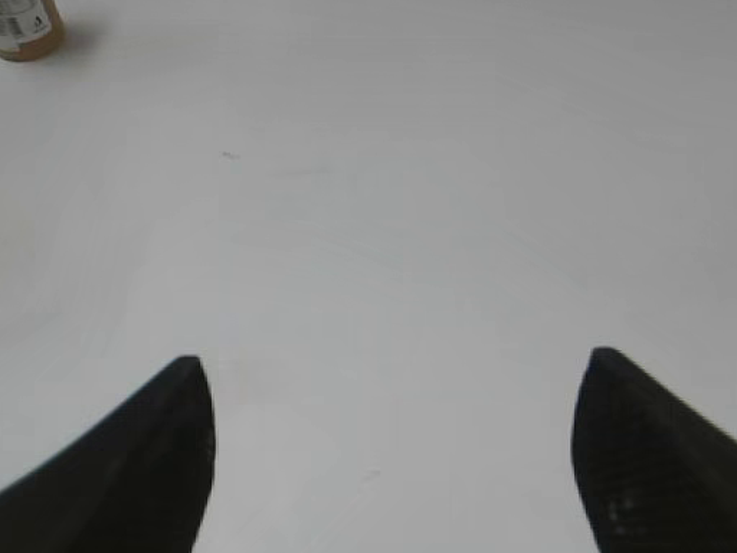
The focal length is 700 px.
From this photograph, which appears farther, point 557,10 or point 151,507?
point 557,10

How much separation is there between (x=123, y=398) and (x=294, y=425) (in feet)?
0.277

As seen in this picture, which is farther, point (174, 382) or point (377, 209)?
point (377, 209)

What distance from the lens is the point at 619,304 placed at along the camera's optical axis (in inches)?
14.70

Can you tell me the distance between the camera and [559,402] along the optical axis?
34.1 cm

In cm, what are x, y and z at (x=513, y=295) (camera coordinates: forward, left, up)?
(37.8, -7.8, -1.1)

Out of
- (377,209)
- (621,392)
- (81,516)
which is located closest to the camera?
(81,516)

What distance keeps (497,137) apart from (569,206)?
7.1 centimetres

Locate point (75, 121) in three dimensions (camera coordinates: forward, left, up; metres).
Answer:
(0.470, 0.189, 0.100)

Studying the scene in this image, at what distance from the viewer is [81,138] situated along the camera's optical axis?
1.510 ft

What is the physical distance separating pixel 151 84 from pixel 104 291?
0.173 metres

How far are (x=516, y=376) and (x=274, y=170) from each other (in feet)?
0.646

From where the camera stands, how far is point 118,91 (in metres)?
0.487

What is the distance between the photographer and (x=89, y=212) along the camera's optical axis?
1.385 ft

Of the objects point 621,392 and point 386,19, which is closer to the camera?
point 621,392

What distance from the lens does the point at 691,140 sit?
0.447m

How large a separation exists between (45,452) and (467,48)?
0.372 meters

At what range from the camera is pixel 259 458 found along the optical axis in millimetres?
330

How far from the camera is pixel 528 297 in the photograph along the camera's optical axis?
37.8cm

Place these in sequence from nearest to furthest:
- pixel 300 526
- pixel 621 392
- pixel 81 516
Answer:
pixel 81 516 → pixel 621 392 → pixel 300 526

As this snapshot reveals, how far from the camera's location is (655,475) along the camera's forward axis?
0.299 feet

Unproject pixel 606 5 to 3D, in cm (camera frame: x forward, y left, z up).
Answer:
(53.8, -18.5, 21.1)
